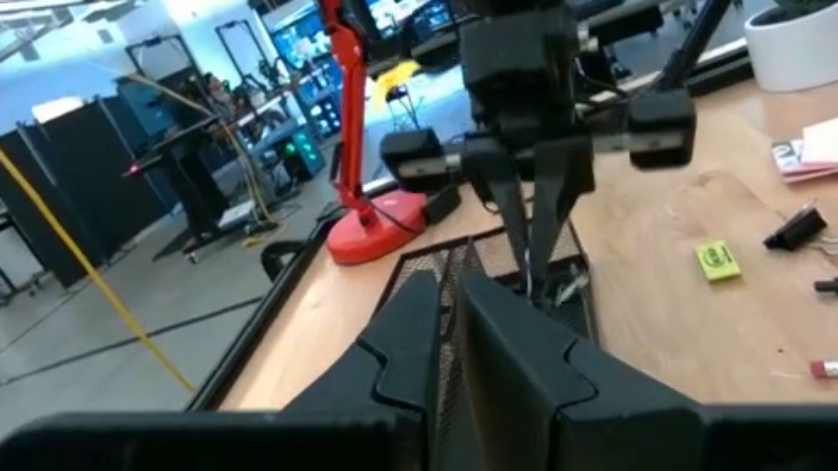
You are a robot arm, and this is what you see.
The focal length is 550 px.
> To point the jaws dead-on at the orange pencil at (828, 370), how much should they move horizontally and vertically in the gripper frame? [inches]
8.0 in to the right, 4.6 in down.
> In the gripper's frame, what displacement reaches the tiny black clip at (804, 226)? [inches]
10.2 in to the right, 3.4 in down, 9.1 in forward.
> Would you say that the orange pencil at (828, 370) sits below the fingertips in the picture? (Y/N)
Y.
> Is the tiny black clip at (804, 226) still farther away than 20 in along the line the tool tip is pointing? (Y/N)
N
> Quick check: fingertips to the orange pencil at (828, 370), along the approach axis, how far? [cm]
12.4 cm forward.
